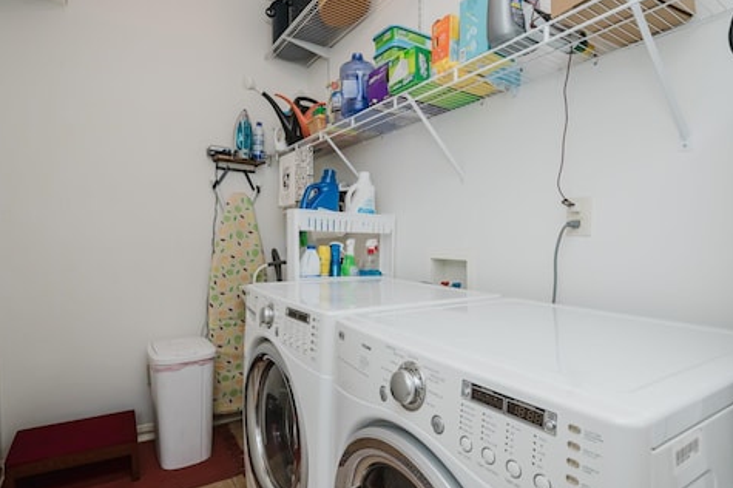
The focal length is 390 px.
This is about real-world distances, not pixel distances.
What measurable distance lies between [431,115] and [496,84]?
1.34 feet

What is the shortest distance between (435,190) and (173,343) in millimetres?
1683

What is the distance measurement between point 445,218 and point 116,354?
1999 mm

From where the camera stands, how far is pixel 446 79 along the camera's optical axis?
1.41 meters

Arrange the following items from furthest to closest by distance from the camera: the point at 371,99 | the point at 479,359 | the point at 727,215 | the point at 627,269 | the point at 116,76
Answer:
the point at 116,76 > the point at 371,99 > the point at 627,269 > the point at 727,215 > the point at 479,359

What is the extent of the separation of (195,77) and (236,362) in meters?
1.82

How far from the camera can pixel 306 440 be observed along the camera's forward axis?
39.7 inches

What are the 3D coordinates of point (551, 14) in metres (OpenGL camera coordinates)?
(0.48, 0.60, -1.05)

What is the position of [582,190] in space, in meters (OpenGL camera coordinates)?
(0.68, 0.17, -1.25)

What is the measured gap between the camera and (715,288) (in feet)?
3.24

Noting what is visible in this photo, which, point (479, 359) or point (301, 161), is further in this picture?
point (301, 161)

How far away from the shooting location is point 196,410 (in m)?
2.03

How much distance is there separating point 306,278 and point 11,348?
1579 millimetres

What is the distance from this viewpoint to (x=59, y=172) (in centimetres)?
208

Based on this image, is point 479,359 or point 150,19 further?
point 150,19

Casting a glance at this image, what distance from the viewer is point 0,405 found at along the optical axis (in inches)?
75.0

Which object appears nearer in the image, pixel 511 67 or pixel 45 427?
pixel 511 67

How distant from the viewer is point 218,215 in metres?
2.53

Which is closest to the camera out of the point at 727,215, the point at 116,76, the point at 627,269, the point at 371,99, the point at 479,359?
the point at 479,359

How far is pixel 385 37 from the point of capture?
5.42 feet

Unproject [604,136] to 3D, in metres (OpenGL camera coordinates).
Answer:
(0.71, 0.32, -1.20)

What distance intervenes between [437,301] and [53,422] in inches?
86.5

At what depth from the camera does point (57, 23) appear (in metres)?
2.08
